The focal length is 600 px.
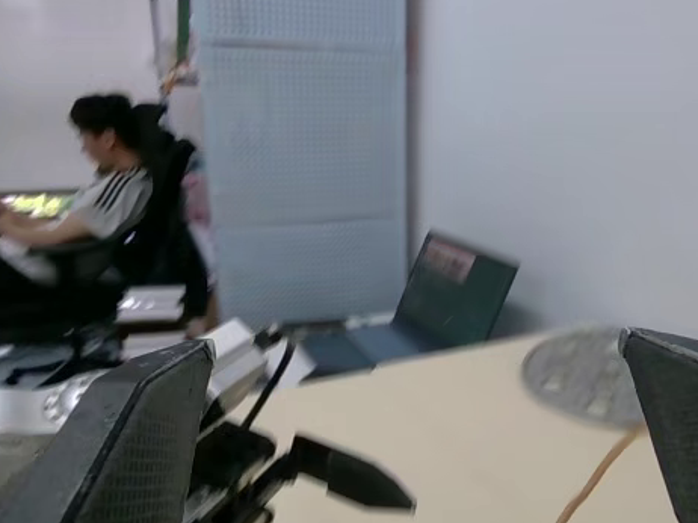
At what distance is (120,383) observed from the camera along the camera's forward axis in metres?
0.078

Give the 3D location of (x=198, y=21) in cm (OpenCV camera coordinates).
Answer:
(-30.4, -48.5, 123.4)

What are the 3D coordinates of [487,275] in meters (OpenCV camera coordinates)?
(0.243, 0.026, 1.040)

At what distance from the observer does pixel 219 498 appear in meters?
0.275

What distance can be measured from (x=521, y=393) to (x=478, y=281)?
1.262 feet

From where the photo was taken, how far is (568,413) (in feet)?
2.097

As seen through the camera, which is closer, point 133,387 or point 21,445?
point 133,387

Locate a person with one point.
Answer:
(115, 218)

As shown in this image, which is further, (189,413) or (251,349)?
(251,349)

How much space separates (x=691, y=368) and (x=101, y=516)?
7.8cm

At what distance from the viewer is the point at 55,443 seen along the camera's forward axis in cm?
6.8

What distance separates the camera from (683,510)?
0.270 feet

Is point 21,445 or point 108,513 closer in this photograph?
point 108,513

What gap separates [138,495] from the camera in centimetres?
7.1

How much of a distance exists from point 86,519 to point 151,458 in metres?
0.016

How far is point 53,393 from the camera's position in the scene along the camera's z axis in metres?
0.302

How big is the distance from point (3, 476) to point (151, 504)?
238 millimetres

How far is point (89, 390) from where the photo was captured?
77 mm
